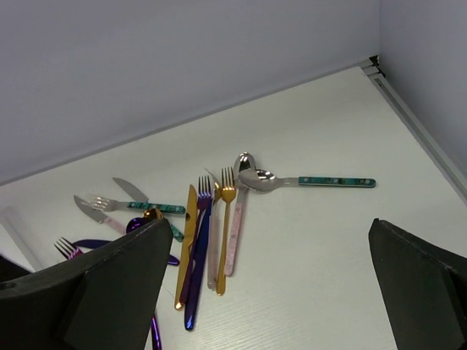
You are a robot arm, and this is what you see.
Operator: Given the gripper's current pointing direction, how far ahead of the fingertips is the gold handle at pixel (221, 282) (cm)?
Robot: 10.8 centimetres ahead.
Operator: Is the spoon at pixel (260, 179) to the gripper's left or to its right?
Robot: Left, judging by the image.
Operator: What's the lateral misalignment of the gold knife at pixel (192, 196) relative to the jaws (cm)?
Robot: Maybe 12.8 centimetres left.
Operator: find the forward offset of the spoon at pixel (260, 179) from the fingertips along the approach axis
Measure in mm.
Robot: I'd say 266 millimetres.
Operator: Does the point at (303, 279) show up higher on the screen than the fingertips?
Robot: No.
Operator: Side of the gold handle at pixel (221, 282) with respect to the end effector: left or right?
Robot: I'd say left.
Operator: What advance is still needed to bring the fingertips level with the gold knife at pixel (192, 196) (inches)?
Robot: Roughly 10.3 inches.
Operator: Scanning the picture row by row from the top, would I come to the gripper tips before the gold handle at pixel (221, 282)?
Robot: Yes.
